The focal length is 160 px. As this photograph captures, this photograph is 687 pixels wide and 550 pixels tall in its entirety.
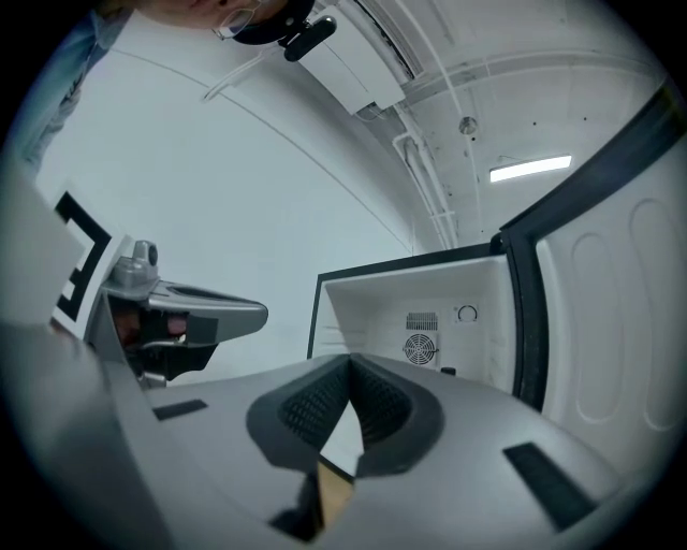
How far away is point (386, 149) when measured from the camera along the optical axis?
2039 mm

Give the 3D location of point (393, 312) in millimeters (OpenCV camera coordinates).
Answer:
(146, 121, 481)

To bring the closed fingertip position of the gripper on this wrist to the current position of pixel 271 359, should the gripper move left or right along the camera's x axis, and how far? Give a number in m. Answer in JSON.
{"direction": "left", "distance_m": 0.336}

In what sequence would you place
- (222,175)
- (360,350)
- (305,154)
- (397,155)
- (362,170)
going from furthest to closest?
(397,155) → (362,170) → (305,154) → (222,175) → (360,350)

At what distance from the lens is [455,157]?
2.094 m

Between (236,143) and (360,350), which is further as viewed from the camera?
(236,143)

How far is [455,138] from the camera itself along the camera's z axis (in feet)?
5.819

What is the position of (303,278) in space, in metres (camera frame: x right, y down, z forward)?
(-0.230, 0.032, 0.858)

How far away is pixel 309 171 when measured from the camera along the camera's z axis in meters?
0.980

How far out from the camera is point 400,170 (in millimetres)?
2379

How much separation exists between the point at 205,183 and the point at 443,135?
300.4 centimetres

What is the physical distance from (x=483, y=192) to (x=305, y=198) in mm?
3697

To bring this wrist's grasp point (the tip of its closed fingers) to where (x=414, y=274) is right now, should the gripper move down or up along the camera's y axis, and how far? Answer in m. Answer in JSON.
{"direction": "up", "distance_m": 0.050}

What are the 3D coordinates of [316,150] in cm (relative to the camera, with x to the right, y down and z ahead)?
(-22.4, -91.9, 104.3)

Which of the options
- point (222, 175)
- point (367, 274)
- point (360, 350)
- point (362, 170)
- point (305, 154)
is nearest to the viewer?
point (367, 274)

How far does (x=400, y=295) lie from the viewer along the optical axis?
42.3cm

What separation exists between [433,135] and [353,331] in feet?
9.756

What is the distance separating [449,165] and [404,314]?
10.533 ft

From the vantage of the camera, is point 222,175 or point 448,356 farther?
point 222,175

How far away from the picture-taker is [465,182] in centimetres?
248.9

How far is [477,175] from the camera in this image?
170.3 cm

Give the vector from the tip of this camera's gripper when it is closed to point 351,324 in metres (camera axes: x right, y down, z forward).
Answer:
(0.024, 0.099, 0.353)

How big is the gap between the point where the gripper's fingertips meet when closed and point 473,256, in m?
0.227

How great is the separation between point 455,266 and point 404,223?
228.3 centimetres

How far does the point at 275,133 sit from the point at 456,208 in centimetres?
394.3

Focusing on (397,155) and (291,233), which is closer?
(291,233)

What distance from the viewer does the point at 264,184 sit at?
2.396ft
